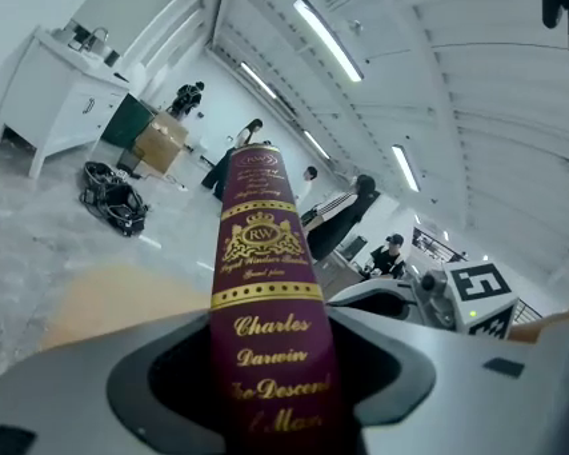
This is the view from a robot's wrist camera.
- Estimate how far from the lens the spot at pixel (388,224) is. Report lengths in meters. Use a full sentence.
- The spot at pixel (388,224) sits 4.701 meters from the camera.
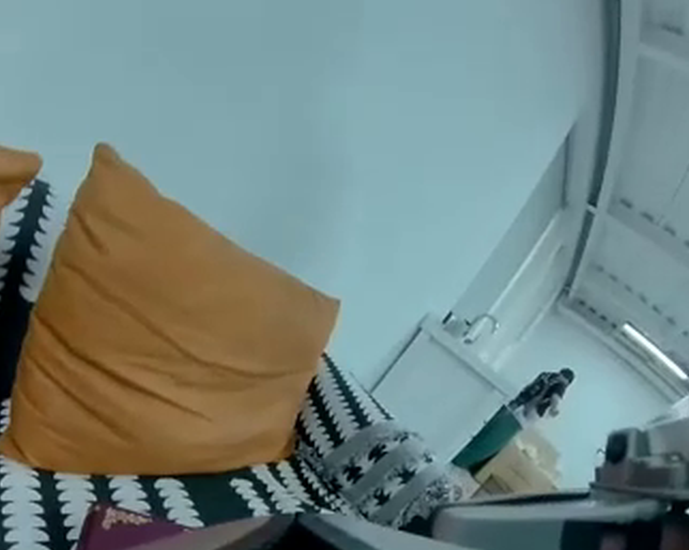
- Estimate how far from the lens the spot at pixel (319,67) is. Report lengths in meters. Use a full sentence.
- The spot at pixel (319,67) sits 0.594 meters from the camera.
